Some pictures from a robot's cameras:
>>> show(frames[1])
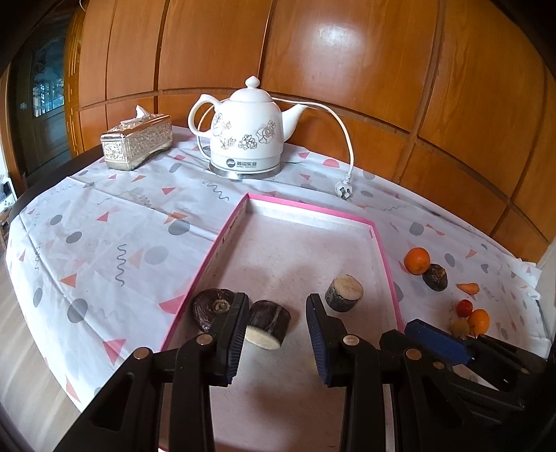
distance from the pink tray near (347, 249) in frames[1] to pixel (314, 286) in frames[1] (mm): 82
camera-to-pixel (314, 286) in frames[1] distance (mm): 219
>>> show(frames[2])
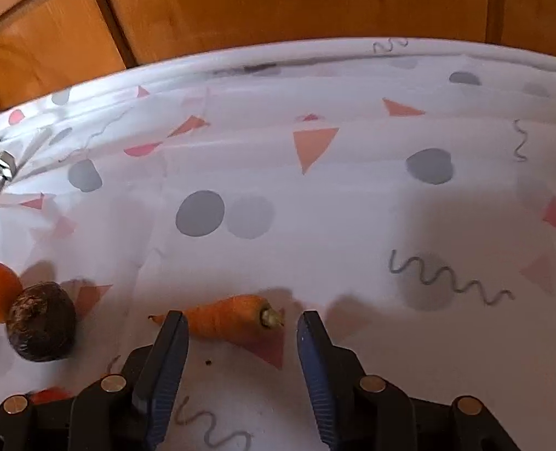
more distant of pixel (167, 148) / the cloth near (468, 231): pixel (167, 148)
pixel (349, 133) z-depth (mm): 180
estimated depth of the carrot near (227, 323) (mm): 132
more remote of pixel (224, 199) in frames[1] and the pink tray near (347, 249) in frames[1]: pixel (224, 199) in frames[1]
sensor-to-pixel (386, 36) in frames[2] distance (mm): 271
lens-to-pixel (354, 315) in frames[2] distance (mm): 142
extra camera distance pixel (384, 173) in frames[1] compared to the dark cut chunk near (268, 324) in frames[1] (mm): 304
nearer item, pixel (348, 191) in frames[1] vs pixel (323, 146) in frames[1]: pixel (348, 191) in frames[1]
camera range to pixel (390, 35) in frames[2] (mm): 270
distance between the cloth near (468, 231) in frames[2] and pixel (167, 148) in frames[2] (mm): 180
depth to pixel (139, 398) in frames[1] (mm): 43
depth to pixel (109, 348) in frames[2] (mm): 143
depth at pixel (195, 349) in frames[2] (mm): 140
